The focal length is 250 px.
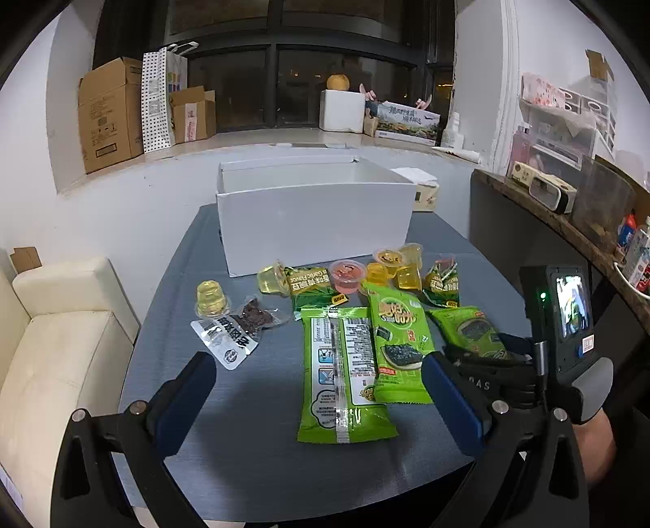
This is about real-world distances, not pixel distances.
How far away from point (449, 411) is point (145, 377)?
0.866 ft

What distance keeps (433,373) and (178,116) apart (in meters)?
1.010

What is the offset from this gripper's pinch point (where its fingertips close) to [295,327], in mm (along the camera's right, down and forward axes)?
(-28, 16, 141)

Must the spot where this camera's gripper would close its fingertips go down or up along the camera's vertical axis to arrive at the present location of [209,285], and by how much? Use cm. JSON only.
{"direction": "up", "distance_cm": 3.0}

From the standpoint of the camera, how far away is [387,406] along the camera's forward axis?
0.199 metres

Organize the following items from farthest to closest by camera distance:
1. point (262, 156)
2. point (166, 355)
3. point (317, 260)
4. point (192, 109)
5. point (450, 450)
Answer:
point (192, 109) → point (262, 156) → point (317, 260) → point (166, 355) → point (450, 450)

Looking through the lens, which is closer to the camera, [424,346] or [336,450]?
[336,450]

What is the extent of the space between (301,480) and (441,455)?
12.0 cm

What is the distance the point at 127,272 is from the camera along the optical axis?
2.118ft

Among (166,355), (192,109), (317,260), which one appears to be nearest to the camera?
(166,355)

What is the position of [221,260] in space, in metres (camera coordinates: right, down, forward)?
(-0.152, -0.032, 0.361)

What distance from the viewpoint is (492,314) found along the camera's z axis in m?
0.297

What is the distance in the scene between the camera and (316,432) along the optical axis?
0.552ft

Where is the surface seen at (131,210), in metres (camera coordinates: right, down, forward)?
(-0.533, -0.200, 0.533)

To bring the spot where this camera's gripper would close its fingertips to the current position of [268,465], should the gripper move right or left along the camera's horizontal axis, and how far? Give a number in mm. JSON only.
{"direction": "left", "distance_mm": 41}

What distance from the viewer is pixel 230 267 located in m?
0.320

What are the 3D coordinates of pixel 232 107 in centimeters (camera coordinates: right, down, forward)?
(-39.5, -77.6, 86.9)

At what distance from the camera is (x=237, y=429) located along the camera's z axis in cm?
17.5

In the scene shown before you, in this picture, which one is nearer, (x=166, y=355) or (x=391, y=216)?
(x=166, y=355)

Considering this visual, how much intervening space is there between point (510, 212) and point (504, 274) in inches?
16.07

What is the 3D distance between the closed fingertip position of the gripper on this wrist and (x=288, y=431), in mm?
106

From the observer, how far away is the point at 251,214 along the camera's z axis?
0.932ft

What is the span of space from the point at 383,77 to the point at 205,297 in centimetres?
126.5

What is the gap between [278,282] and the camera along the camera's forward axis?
292 mm

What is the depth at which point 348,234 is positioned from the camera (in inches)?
13.89

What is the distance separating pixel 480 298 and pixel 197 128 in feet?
3.199

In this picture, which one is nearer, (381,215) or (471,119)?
(381,215)
